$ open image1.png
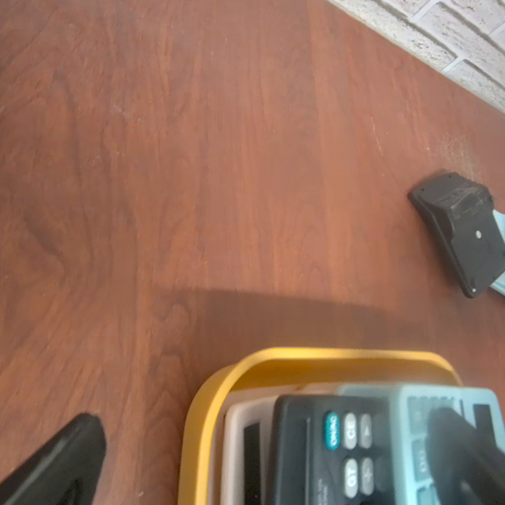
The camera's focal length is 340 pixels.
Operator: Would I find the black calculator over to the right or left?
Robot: right
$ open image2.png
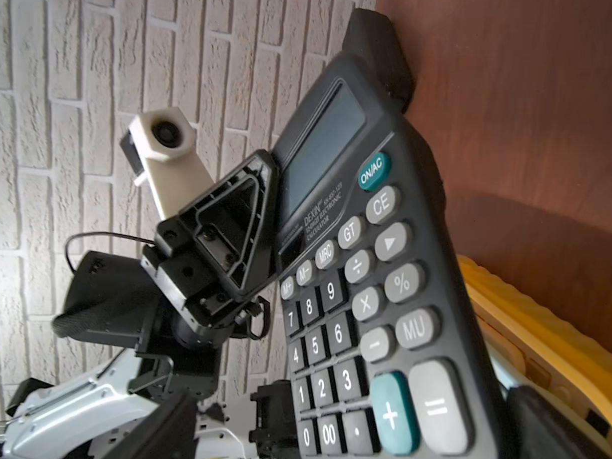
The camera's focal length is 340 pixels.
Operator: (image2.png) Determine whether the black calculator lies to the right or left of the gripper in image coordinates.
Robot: right
